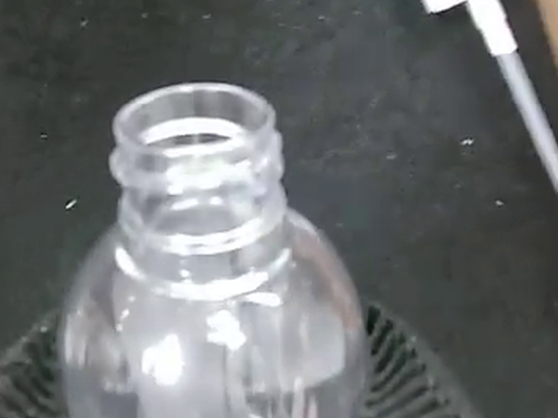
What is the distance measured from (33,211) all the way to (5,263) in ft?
0.057

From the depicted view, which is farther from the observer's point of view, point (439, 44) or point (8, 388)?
point (439, 44)

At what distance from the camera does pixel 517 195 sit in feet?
0.676

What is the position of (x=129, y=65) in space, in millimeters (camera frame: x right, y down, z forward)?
(-39, -38, 187)

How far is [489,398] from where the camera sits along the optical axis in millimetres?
221

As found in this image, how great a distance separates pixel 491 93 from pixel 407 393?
0.384ft

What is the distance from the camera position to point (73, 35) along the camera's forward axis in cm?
18.4

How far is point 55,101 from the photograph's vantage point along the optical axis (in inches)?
7.38

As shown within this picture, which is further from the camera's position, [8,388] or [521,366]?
[521,366]

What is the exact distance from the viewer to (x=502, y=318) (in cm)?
21.5

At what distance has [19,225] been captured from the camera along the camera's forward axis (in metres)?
0.194

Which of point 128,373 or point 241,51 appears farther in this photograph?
point 241,51

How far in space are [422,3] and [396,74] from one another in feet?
0.062

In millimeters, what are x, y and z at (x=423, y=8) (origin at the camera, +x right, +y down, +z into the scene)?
(38, -52, 191)

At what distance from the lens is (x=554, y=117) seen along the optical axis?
20.2 centimetres

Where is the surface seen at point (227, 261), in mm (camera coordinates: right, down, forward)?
(-7, 7, 101)

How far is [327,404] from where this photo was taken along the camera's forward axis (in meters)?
0.105

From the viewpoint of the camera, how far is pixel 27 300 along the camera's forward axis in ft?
0.655

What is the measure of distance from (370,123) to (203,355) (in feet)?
0.373

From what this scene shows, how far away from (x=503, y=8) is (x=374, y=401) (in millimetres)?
127
